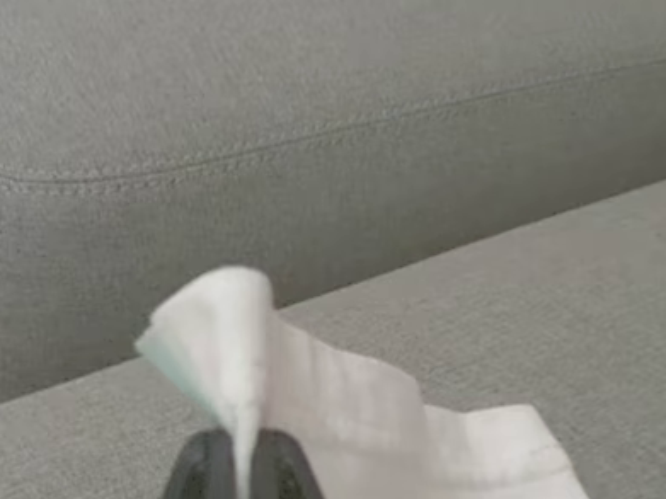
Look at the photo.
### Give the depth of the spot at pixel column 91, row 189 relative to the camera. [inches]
14.3 in.

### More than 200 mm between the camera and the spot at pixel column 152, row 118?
Yes.

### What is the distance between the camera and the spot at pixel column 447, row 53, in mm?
469 mm.

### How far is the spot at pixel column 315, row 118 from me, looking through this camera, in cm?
41.9 cm.

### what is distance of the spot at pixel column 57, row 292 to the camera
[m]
0.365 m.

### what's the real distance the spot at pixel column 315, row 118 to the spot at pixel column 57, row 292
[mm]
150 mm.

